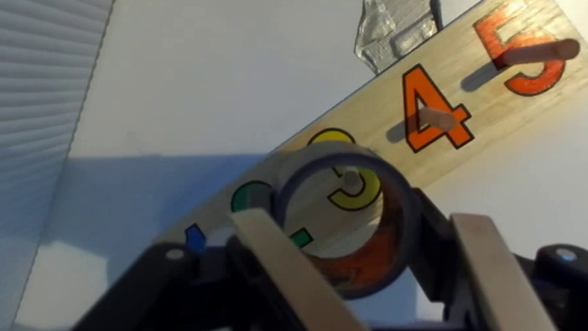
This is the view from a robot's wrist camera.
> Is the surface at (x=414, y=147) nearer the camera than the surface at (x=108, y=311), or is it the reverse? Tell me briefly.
I'd say the surface at (x=108, y=311).
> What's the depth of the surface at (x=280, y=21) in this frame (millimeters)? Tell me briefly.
The surface at (x=280, y=21) sits about 230 mm away.
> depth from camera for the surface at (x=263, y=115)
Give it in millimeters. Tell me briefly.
It's roughly 236 mm from the lens.
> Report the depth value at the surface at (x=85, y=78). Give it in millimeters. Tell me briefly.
It's 238 mm away.
